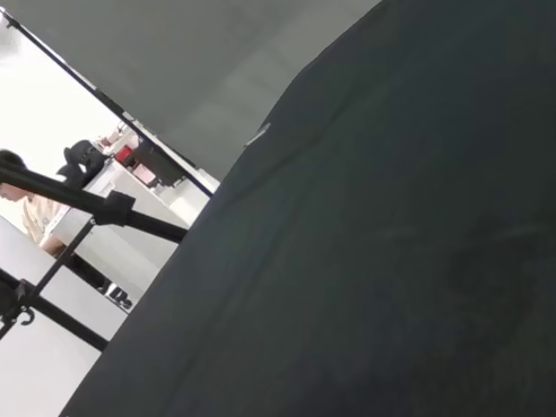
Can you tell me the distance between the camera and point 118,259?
2997 mm

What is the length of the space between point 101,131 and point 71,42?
19.892ft

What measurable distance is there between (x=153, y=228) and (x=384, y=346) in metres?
0.560

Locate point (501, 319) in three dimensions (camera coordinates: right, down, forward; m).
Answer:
(0.075, 0.037, 0.233)

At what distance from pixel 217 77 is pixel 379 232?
6.615ft

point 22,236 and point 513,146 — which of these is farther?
point 22,236

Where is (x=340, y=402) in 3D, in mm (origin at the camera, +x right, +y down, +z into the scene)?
(25, 77, 275)

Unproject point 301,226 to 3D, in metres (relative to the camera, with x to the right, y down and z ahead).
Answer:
(0.016, 0.012, 0.474)

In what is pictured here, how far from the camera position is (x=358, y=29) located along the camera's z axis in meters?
0.850

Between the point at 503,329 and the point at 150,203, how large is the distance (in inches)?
105.65

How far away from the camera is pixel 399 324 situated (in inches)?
11.09

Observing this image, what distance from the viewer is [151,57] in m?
2.319

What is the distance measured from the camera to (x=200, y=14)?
6.792 ft

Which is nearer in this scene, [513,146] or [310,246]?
[513,146]

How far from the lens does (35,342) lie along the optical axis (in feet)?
7.623

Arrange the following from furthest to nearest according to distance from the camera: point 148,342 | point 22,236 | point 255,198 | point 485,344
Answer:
point 22,236, point 255,198, point 148,342, point 485,344

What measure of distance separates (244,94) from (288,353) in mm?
2061

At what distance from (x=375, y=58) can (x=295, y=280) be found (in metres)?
0.330

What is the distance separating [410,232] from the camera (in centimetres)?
33.4

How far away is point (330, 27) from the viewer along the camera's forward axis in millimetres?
1965

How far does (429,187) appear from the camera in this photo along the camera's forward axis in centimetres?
35.4

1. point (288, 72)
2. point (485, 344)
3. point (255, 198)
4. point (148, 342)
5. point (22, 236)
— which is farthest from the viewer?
point (22, 236)
